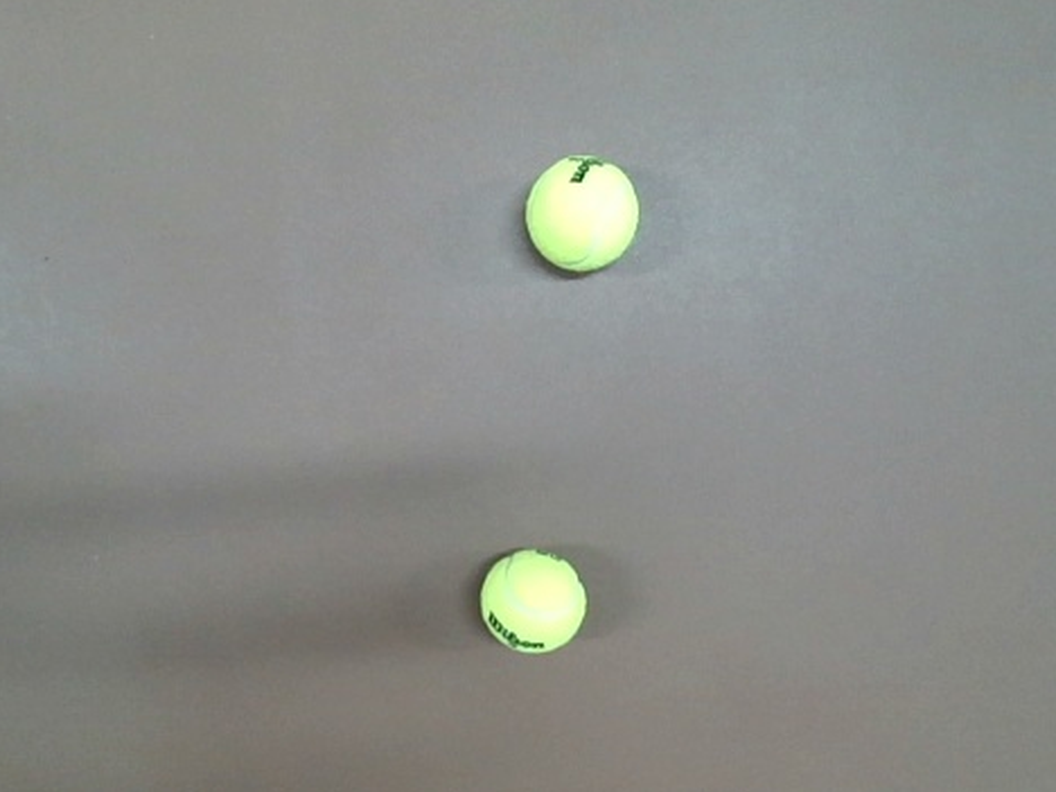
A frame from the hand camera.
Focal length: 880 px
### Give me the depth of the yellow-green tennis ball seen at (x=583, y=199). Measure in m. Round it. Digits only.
0.51

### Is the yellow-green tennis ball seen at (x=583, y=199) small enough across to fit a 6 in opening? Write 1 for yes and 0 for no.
1

